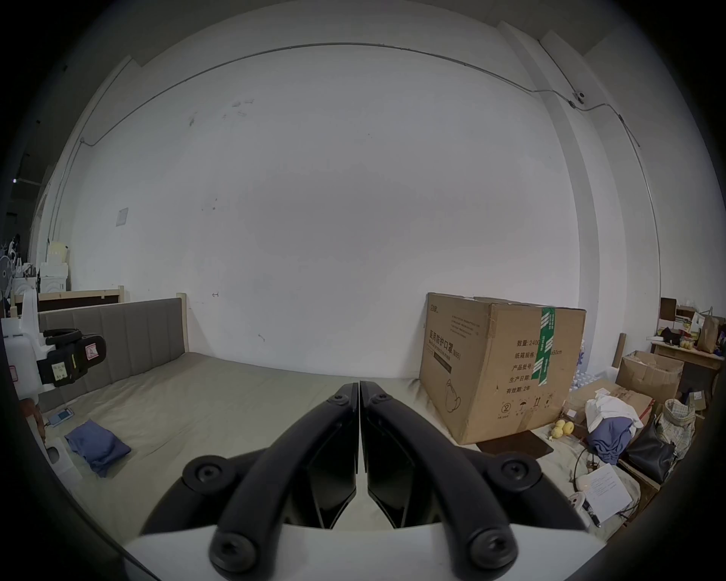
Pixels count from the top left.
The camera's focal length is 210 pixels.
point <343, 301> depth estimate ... 115 cm
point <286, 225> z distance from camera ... 112 cm
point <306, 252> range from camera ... 113 cm
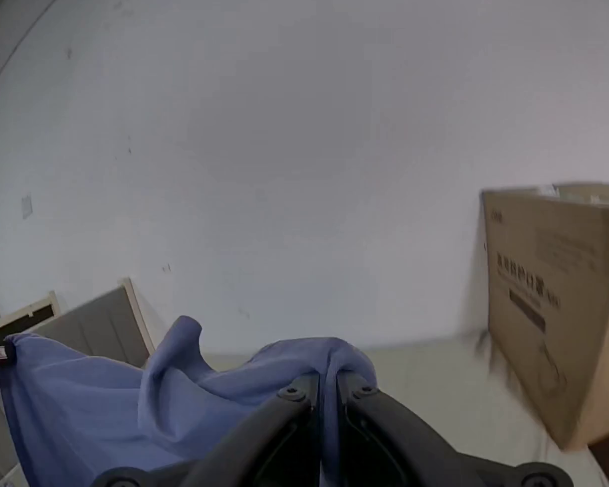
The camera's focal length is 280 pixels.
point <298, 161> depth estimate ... 93 cm
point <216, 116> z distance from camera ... 97 cm
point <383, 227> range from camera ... 91 cm
